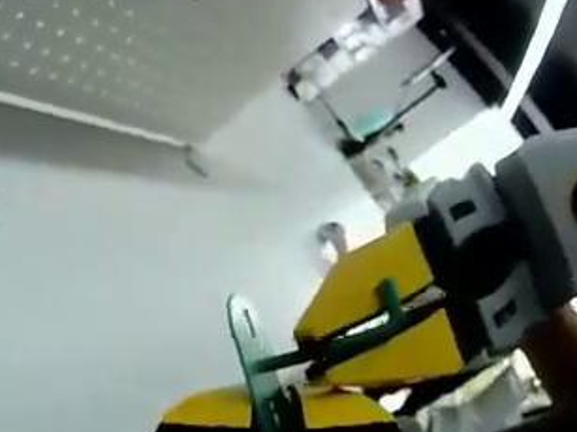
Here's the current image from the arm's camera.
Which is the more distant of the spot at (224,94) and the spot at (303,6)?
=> spot at (224,94)
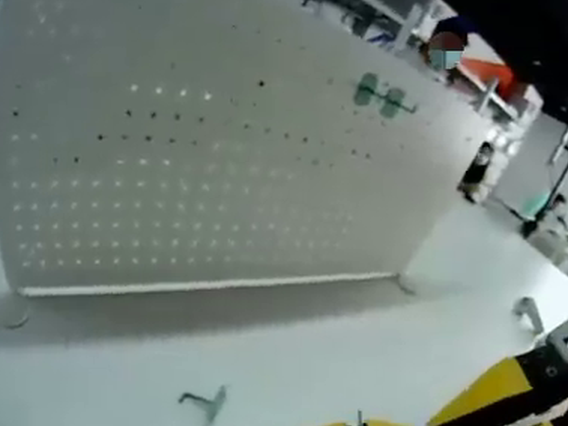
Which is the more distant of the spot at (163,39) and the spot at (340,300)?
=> spot at (340,300)
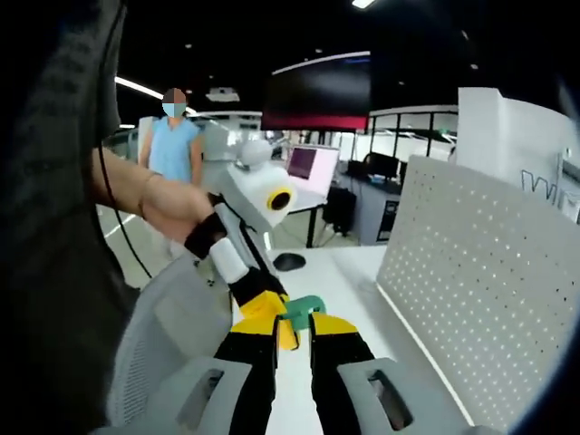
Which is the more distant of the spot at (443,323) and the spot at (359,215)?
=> spot at (359,215)
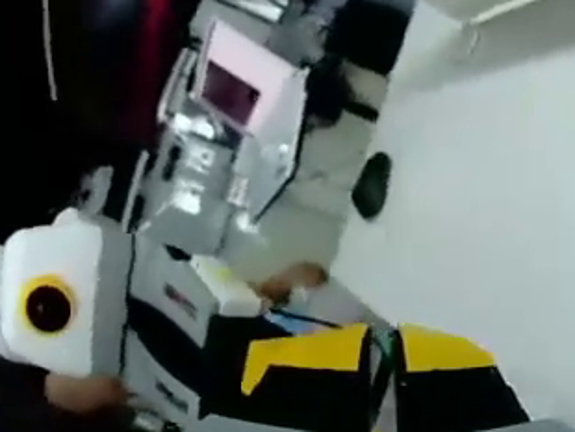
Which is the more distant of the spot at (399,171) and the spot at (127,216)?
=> spot at (127,216)
